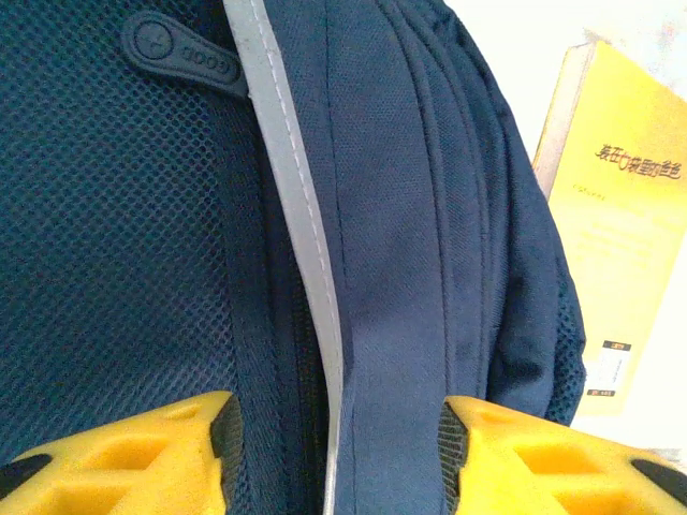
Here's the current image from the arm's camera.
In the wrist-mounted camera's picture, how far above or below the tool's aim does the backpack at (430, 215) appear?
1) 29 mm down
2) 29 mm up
2
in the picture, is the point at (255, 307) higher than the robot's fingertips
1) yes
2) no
1
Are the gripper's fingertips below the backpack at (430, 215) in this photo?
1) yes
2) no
1
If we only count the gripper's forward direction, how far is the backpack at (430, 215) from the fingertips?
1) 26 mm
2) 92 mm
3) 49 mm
3
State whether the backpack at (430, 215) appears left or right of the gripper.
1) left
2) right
2
